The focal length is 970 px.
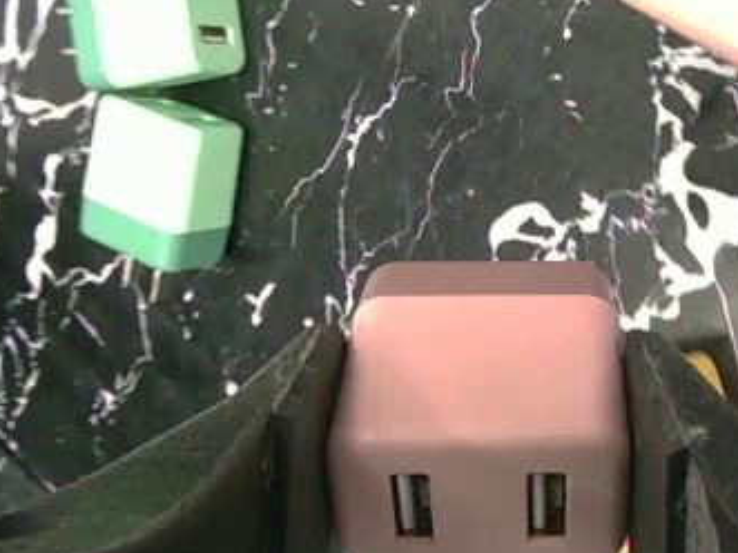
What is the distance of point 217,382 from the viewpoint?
0.337m

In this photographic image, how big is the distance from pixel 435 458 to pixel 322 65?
185 mm

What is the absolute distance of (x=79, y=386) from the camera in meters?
0.380

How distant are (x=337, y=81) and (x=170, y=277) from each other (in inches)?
3.85

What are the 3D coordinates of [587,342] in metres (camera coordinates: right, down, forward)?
(0.031, 0.009, 0.133)

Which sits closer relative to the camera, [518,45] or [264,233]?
[518,45]

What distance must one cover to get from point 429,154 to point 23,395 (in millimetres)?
210

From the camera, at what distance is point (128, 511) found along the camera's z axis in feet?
0.273

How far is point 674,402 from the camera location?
106 millimetres

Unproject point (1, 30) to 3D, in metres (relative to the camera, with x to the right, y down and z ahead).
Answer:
(-0.129, -0.089, 0.368)

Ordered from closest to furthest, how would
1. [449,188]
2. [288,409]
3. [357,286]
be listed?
[288,409] → [449,188] → [357,286]

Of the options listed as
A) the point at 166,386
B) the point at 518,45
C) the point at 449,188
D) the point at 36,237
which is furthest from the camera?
the point at 36,237

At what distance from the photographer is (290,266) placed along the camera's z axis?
12.16 inches

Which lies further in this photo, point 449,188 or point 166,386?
point 166,386

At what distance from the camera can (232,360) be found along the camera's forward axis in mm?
331

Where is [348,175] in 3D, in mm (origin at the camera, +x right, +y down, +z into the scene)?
(-5, -30, 289)

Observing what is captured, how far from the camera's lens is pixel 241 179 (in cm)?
31.4

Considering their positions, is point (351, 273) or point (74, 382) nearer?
point (351, 273)

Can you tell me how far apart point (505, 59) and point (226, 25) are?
0.296 ft

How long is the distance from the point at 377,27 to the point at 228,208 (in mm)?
76

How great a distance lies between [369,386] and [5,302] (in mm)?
297

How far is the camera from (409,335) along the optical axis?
0.453 feet

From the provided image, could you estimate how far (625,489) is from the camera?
0.125 meters
